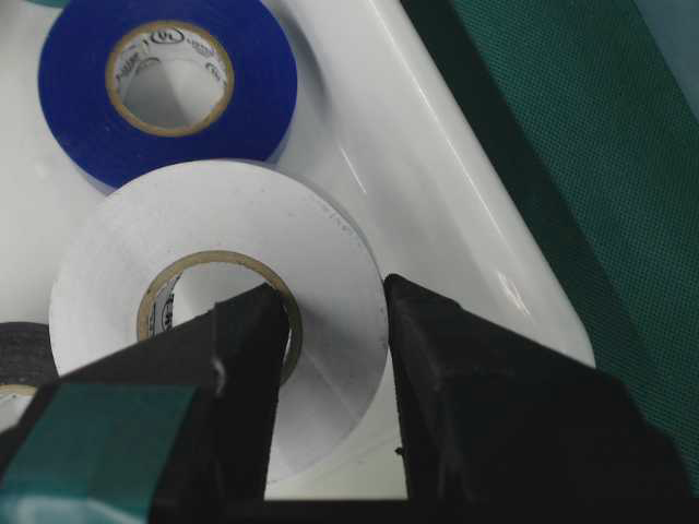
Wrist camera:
How much more depth does pixel (264,370) have than pixel (72,443) (centimeters)? A rough figure will do.
=> 5 cm.
distance camera pixel (222,217)
Report lengths in centimeters. A rough figure will do.
=> 13 cm.
Compute the depth of pixel (308,23) in camera coordinates. Report lengths in centimeters. A rough figure will do.
=> 23 cm.
